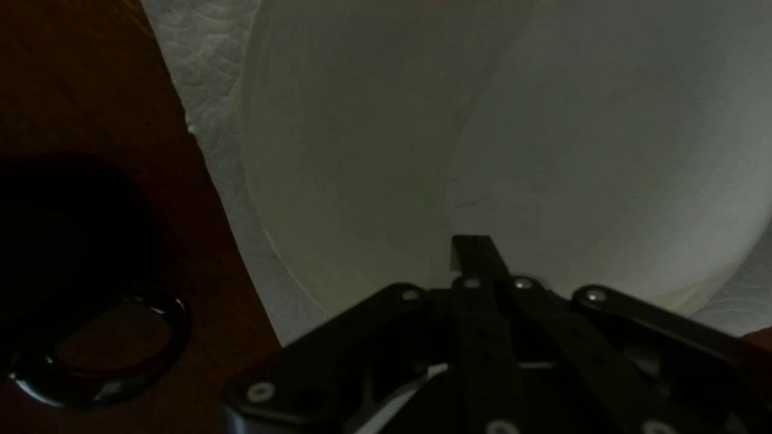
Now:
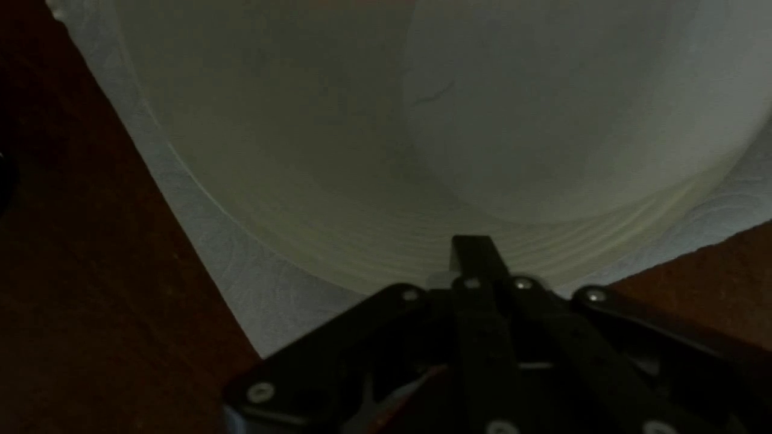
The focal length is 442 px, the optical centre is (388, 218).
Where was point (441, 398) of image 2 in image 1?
on the gripper
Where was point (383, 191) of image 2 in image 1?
hidden
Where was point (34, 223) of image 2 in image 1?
[190, 346]
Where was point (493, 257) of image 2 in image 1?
on the gripper
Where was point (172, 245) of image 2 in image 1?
hidden
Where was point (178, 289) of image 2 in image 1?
hidden
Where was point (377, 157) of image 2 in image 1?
hidden
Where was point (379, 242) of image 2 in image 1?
hidden
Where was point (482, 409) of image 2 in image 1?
on the gripper
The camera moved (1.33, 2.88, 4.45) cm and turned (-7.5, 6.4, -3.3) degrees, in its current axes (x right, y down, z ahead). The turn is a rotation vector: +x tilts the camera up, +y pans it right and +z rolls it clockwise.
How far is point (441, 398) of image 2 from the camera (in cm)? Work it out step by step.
Same point in image 1: it moves with the camera, so can't triangulate
Estimated depth ~ 8.6 cm
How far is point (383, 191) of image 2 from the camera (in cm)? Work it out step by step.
Same point in image 1: hidden, so can't triangulate
Estimated depth ~ 18.5 cm
